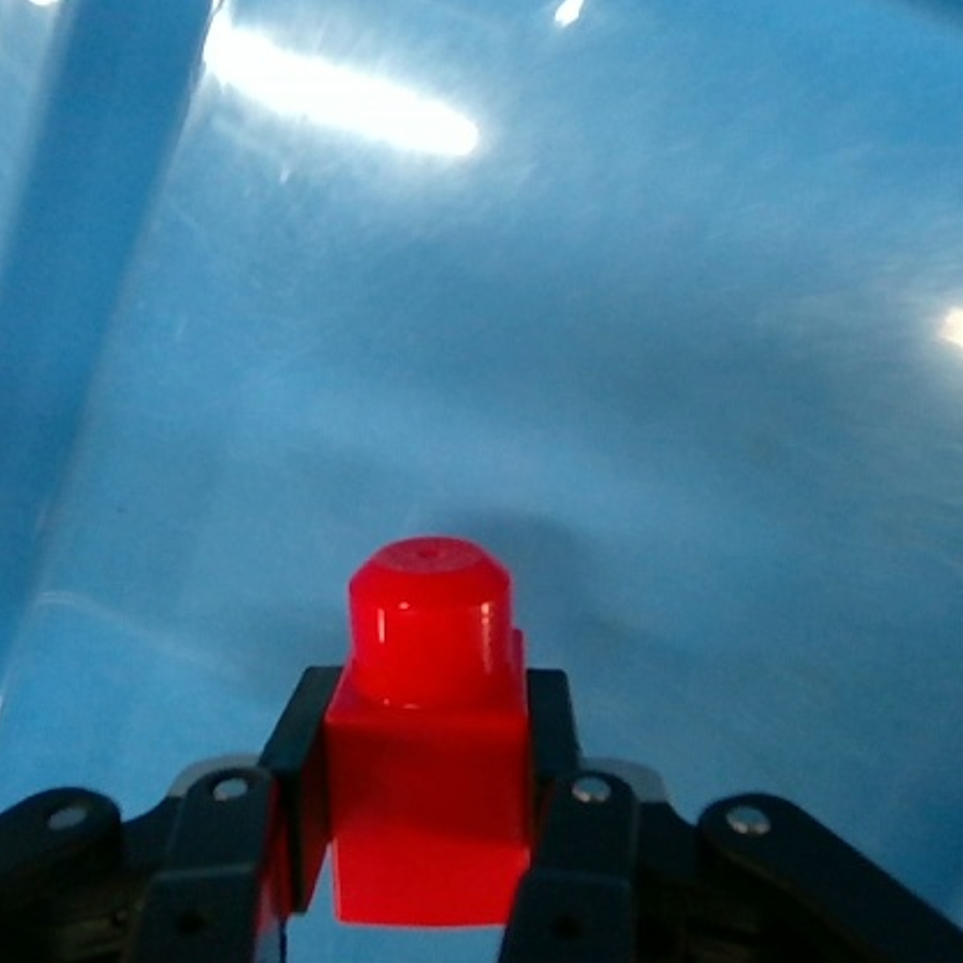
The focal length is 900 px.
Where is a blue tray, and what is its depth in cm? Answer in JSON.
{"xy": [665, 315], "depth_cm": 17.5}
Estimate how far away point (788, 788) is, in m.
0.20
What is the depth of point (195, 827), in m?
0.11
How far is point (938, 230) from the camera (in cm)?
16.9
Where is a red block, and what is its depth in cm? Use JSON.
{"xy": [427, 732], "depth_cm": 13.6}
